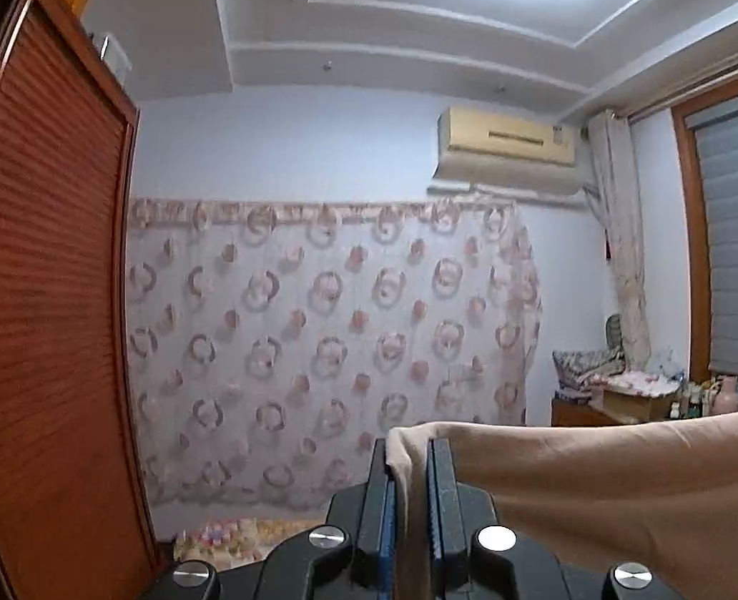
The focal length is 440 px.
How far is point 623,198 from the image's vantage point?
88.02 inches

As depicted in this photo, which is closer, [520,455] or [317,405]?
[520,455]

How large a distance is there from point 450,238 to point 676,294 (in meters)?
1.31

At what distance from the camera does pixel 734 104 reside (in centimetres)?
146.2

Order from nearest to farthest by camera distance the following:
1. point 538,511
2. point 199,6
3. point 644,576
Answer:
point 644,576 → point 538,511 → point 199,6

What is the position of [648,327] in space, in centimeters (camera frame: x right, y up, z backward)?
(161.8, -12.5, -221.0)

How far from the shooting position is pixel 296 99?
2.28 metres

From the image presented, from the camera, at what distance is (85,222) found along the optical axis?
91.8 centimetres

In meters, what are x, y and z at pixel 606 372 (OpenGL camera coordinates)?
(1.288, -0.379, -2.151)

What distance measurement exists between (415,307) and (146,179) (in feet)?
5.32

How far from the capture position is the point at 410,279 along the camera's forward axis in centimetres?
232.7

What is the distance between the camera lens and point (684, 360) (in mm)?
1918

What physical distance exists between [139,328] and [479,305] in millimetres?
1815

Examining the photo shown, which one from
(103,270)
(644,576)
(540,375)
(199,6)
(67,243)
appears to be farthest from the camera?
(540,375)

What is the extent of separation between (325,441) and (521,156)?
1871mm

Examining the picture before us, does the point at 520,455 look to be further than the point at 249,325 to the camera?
No

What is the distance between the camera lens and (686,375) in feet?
6.18

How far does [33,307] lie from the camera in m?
0.68

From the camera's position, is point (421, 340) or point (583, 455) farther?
point (421, 340)

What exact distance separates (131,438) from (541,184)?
240.1cm

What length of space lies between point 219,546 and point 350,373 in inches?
45.66

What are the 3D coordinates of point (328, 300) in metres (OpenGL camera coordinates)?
(-0.205, 0.001, -2.244)

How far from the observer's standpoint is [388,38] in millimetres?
1964
